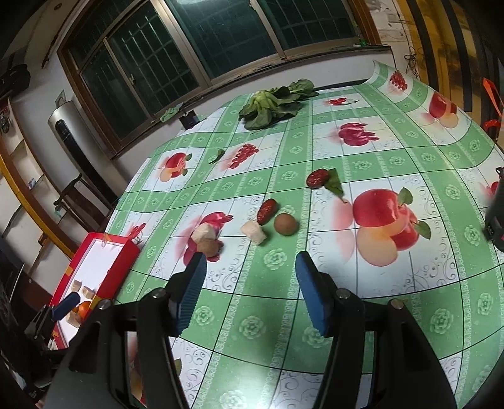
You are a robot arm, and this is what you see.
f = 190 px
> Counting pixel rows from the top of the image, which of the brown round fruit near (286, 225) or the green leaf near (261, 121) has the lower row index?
the green leaf
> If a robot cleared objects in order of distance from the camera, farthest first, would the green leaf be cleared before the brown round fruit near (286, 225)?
yes
